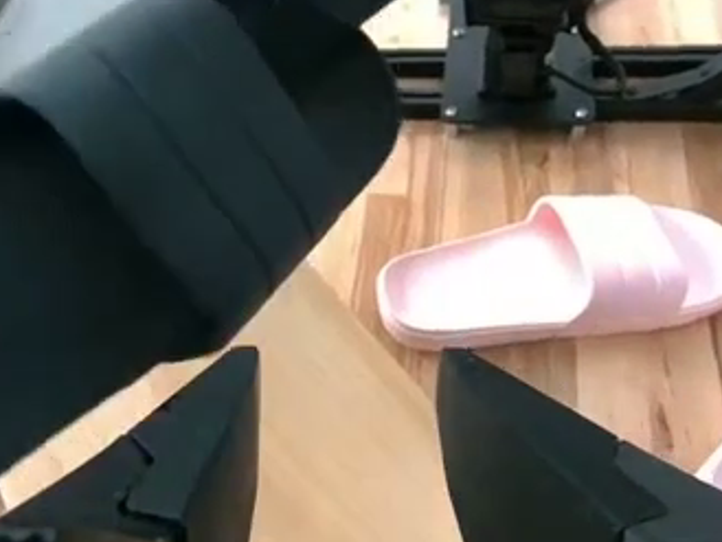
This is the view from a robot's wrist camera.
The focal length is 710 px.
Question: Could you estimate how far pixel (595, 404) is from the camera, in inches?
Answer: About 19.3 inches

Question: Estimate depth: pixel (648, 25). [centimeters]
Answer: About 69.3 centimeters

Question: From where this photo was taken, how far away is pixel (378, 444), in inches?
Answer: About 13.1 inches

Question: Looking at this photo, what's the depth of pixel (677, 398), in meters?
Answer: About 0.488 meters

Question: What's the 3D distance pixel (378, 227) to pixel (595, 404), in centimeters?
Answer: About 21.6 centimeters

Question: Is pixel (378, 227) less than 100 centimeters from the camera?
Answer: Yes

